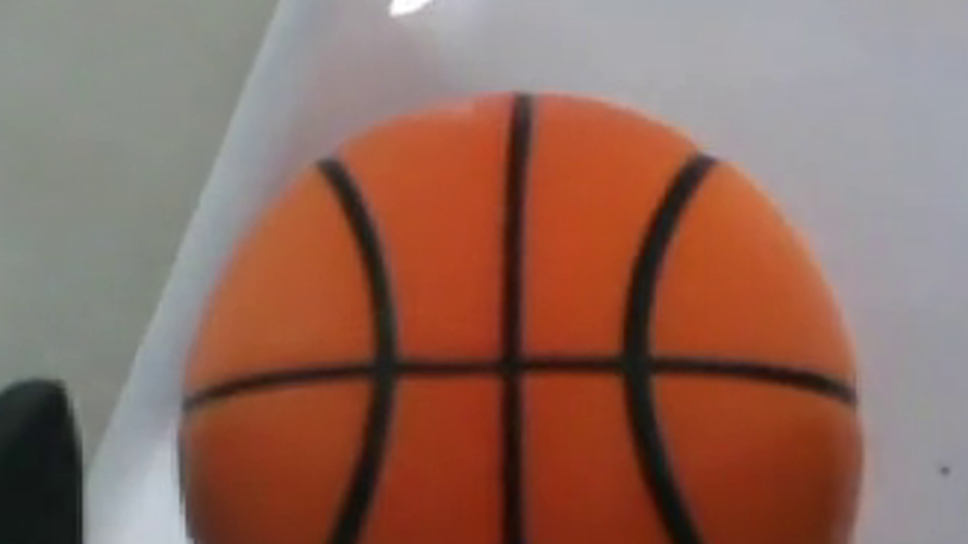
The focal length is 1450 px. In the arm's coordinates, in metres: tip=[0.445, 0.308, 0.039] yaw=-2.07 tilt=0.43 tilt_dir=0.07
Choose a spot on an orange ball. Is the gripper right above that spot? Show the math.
Orange ball: at (525, 433)
Spot straight below the gripper: (551, 487)
Gap right in the image ≈ 0.002 m
Gap up in the image ≈ 0.008 m
Image right, in the arm's axes = (cos(yaw), sin(yaw)) = (cos(-2.07), sin(-2.07)) = (-0.479, -0.878)
Image up, in the arm's axes = (-sin(yaw), cos(yaw)) = (0.878, -0.479)
Move = gap right × image right + gap up × image up = 0.002 × (-0.479, -0.878) + 0.008 × (0.878, -0.479) = (0.006, -0.006) m
Goal = tip + move = (0.445, 0.308) + (0.006, -0.006) = (0.451, 0.302) m
Distance to move = √(0.006² + (-0.006)²) = 0.008 m
Lined up (within 0.02 m)? 0.008 < 0.02, so yes
